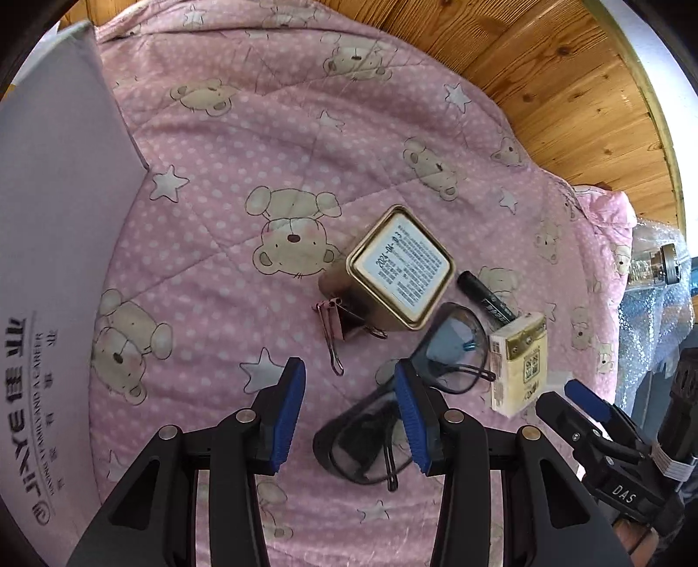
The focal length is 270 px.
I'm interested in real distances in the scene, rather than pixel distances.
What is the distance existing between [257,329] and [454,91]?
0.786ft

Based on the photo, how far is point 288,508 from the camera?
0.414 ft

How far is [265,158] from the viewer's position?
14.7 centimetres

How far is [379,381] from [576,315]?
28.5 centimetres

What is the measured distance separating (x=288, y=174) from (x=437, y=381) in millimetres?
167

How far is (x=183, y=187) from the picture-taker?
12.9 centimetres

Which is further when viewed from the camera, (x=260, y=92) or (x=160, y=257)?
(x=260, y=92)

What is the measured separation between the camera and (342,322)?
12.8 cm

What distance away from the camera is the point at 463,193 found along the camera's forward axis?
194mm

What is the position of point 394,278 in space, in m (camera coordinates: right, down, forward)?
(0.020, -0.007, 0.116)

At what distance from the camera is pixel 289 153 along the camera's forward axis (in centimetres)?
15.1

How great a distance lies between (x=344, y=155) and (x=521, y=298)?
0.647 ft

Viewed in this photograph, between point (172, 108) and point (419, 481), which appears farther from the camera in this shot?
point (419, 481)

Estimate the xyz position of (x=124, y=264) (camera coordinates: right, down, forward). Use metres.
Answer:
(-0.129, -0.018, 0.113)

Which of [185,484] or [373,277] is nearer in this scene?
[185,484]

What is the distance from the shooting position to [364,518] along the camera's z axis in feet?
0.46

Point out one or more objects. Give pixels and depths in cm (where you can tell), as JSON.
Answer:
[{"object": "black marker", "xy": [488, 300], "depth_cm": 18.6}, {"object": "jar", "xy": [655, 271]}, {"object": "yellow pack", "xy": [518, 366], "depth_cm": 16.6}, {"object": "gold tin", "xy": [399, 266], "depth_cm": 11.8}, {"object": "pink bear-print quilt", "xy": [271, 165], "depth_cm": 14.8}, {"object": "pink binder clip", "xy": [338, 322], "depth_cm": 12.6}]

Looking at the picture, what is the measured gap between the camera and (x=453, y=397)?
0.18 metres
